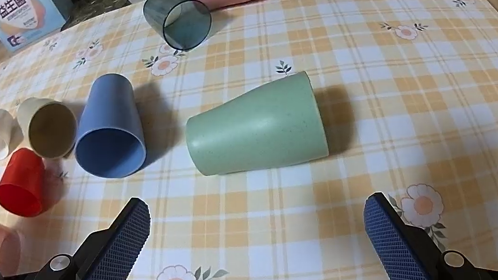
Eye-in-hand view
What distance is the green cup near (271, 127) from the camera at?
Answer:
21.2 cm
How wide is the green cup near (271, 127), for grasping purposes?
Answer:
6.1 cm
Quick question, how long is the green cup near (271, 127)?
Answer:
10.5 cm
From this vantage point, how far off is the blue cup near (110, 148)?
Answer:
29.1 cm
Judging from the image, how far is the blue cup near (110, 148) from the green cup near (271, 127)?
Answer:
18.7 cm
